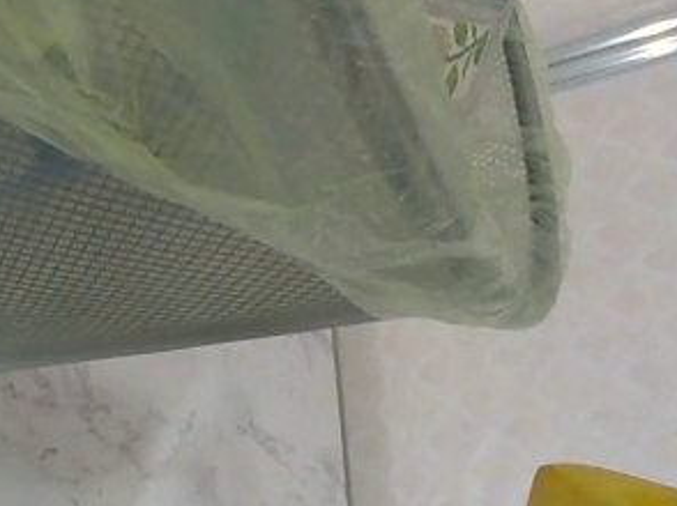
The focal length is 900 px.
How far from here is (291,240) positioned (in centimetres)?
18.2

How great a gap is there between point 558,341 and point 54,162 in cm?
73.6

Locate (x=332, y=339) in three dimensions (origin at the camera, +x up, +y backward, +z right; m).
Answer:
(-0.085, -0.900, -0.008)

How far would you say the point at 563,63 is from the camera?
3.072ft

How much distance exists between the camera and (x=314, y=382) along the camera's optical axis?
82.8 cm

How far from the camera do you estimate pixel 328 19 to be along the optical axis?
0.153 metres

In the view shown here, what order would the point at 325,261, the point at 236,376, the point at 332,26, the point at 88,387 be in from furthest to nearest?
the point at 236,376, the point at 88,387, the point at 325,261, the point at 332,26

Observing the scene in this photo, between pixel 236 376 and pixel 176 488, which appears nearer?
pixel 176 488

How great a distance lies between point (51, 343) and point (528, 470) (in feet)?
2.158

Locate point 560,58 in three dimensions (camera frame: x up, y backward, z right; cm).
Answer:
(19.4, -93.5, 21.8)

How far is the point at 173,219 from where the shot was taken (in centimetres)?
20.2

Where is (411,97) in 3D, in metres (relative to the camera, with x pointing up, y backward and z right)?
(0.027, -0.161, 0.012)

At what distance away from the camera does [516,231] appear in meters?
0.313

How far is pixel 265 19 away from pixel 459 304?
0.083 metres

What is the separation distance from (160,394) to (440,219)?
0.443 metres

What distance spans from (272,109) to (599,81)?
83.6 cm

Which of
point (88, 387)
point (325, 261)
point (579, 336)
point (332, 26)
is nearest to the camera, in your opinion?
point (332, 26)

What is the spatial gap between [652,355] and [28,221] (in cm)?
72.3

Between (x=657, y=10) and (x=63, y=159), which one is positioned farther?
(x=657, y=10)

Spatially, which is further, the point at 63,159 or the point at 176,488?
the point at 176,488

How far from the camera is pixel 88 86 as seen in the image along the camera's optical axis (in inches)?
6.73

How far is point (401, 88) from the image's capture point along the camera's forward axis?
0.526ft

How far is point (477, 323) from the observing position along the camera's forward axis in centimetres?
21.9
